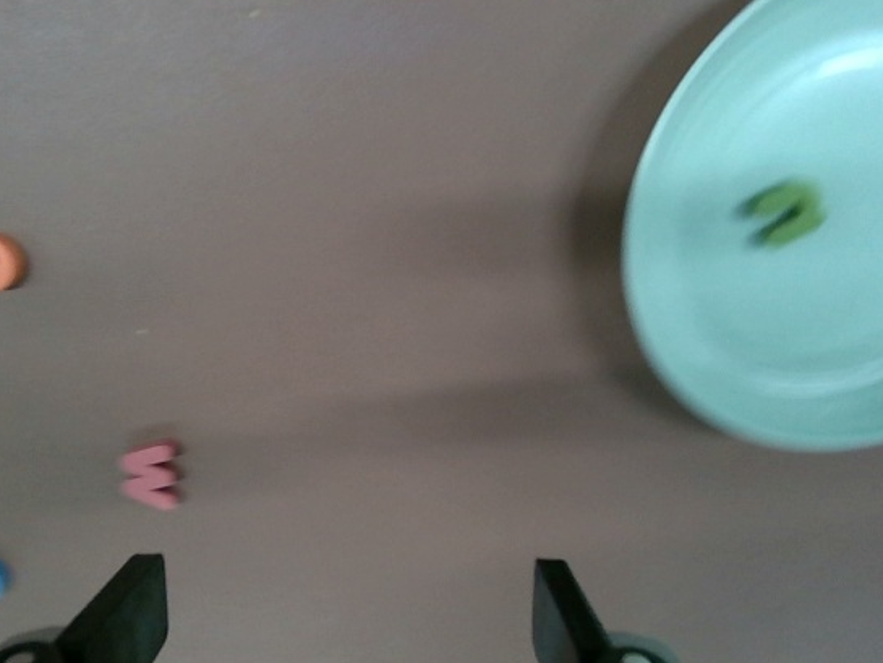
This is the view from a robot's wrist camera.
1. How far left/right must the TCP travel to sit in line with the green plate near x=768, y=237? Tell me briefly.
Just about 6.6 inches to the right.
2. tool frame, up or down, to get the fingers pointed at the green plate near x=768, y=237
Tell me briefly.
Move up.
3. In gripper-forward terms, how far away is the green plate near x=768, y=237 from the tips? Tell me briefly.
Still 4.2 inches.
